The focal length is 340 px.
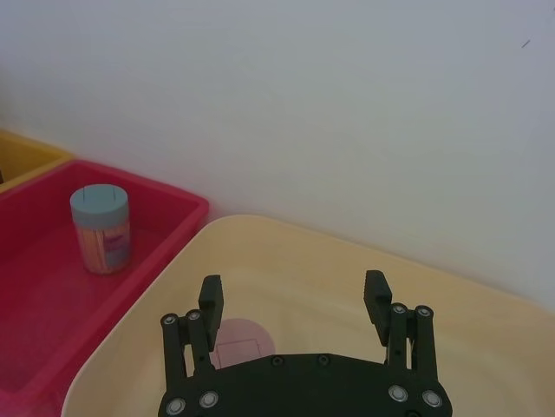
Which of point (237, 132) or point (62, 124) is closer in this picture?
point (237, 132)

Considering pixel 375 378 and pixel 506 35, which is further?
pixel 506 35

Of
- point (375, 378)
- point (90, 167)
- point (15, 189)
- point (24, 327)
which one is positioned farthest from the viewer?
point (90, 167)

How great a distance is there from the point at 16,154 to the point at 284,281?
35.6cm

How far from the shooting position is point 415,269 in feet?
1.07

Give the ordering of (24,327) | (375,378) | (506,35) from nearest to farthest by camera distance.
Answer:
(375,378) → (506,35) → (24,327)

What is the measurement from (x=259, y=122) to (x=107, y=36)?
16.9 cm

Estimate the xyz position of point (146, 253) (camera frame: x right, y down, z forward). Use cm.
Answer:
(-14.6, 5.0, 37.6)

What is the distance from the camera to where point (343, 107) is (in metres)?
0.29

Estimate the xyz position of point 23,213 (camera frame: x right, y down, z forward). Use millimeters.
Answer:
(-256, 5, 338)

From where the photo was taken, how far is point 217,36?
0.29m

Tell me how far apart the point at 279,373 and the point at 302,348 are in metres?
0.22

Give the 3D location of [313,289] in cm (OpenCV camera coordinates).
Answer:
(3.7, 8.7, 36.4)

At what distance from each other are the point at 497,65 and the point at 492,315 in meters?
0.22

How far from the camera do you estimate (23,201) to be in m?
0.34

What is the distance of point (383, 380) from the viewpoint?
0.11m

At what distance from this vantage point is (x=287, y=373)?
109 mm

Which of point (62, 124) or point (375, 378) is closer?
point (375, 378)

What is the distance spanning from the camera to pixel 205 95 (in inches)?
12.87

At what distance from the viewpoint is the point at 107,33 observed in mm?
324

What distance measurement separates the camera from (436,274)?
0.32 m

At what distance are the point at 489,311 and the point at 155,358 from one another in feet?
0.99

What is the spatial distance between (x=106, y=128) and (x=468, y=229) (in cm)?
38.8
